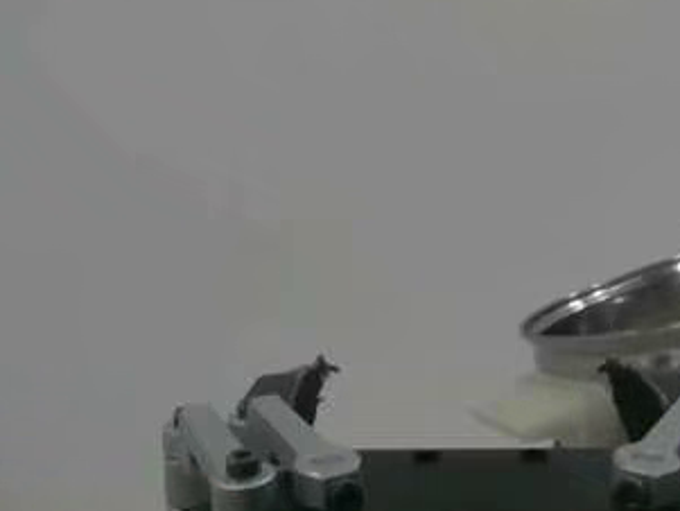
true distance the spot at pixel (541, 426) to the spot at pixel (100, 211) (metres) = 0.498
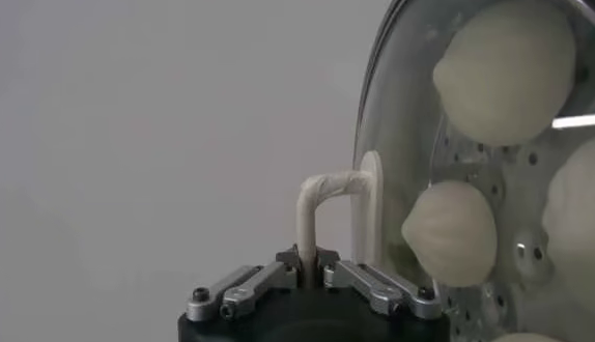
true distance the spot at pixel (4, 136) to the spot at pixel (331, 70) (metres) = 0.536
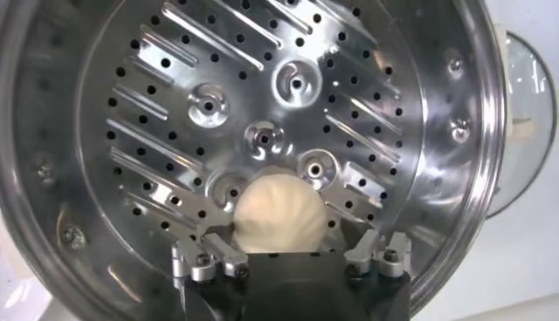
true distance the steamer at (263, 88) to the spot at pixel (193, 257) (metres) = 0.140
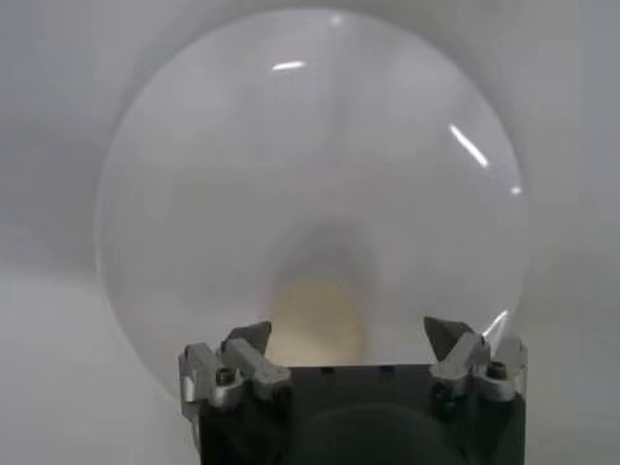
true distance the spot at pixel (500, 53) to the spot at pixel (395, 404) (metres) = 0.328
